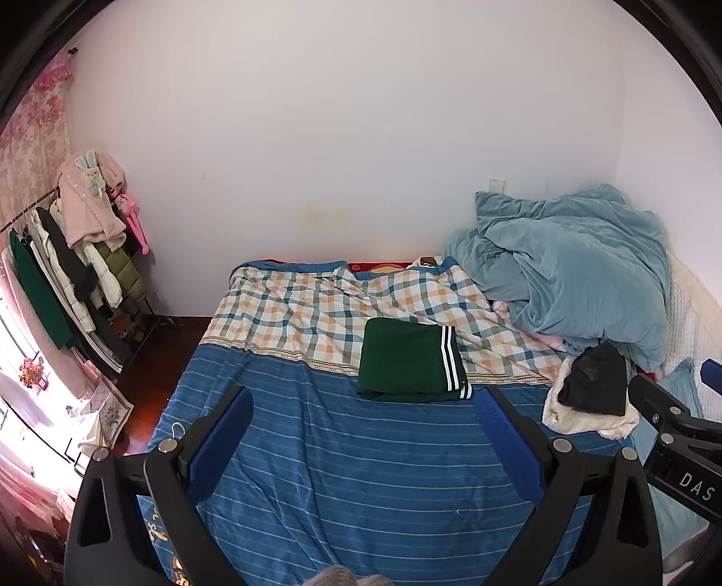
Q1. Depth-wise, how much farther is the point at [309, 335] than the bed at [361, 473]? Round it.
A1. 39 centimeters

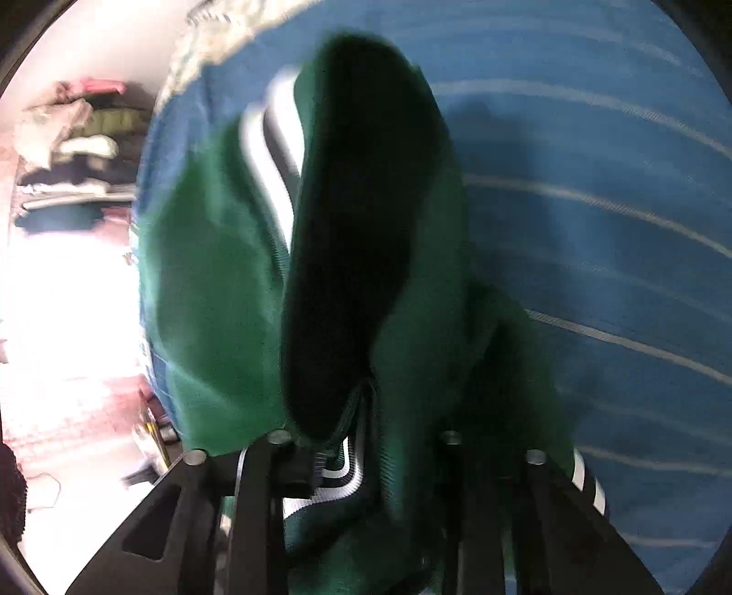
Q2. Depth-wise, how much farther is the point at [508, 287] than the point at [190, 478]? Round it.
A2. 10 centimeters

